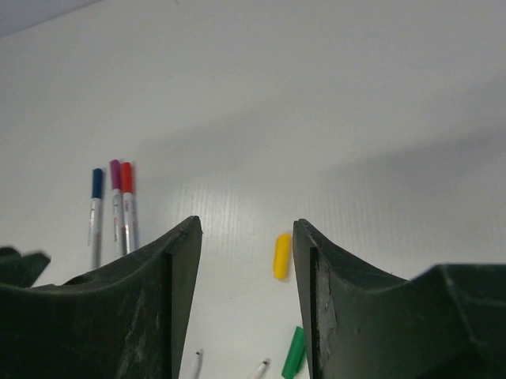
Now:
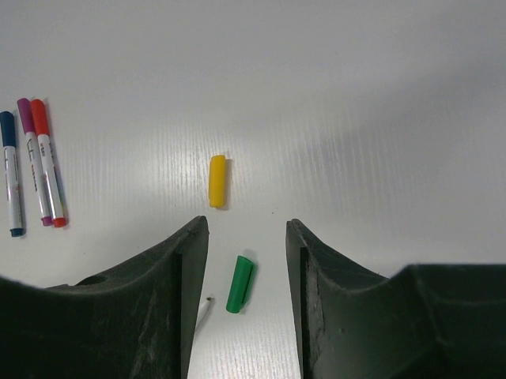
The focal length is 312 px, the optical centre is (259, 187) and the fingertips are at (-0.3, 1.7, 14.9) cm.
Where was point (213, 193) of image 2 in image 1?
[277, 266]
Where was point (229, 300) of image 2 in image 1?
[285, 367]
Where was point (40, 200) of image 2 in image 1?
[118, 249]
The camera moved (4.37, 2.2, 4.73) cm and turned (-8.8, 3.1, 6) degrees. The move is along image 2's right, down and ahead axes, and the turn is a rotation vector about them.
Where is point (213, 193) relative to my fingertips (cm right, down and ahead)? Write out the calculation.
In image 1: (277, 266)
Lens distortion: small
Without the rotation = (277, 266) rotated by (8.8, -3.1, -6) degrees = (265, 215)
Disparity in x = 265 − 213 = 52 px
Pixels from centre = 265 − 259 = 6 px
Depth = (focal length × move right − pixels from centre × move ahead) / disparity = (312 × 4.37 − 6 × 4.73) / 52 = (1363.44 − 28.38) / 52 = 1335.06 / 52 = 25.7 cm
Right of the camera = (x − centre x) × depth / focal length = (213 − 259) × 25.7 / 312 = -3.8 cm
Down from the camera = (y − centre y) × depth / focal length = (193 − 187) × 25.7 / 312 = 0.5 cm
Offset = (right, down, depth) − fingertips = (-3.8, 0.5, 25.7) − (-0.3, 1.7, 14.9) = (-3.5, -1.2, 10.8) cm
Between the fingers? no
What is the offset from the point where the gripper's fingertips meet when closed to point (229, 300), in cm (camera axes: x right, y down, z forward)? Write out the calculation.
In image 1: (285, 367)
Lens distortion: small
Without the rotation = (285, 367) rotated by (8.8, -3.1, -6) degrees = (282, 305)
Disparity in x = 282 − 229 = 53 px
Pixels from centre = 282 − 259 = 23 px
Depth = (focal length × move right − pixels from centre × move ahead) / disparity = (312 × 4.37 − 23 × 4.73) / 53 = (1363.44 − 108.79) / 53 = 1254.65 / 53 = 23.7 cm
Right of the camera = (x − centre x) × depth / focal length = (229 − 259) × 23.7 / 312 = -2.3 cm
Down from the camera = (y − centre y) × depth / focal length = (300 − 187) × 23.7 / 312 = 8.6 cm
Offset = (right, down, depth) − fingertips = (-2.3, 8.6, 23.7) − (-0.3, 1.7, 14.9) = (-2.0, 6.9, 8.8) cm
Between the fingers? no
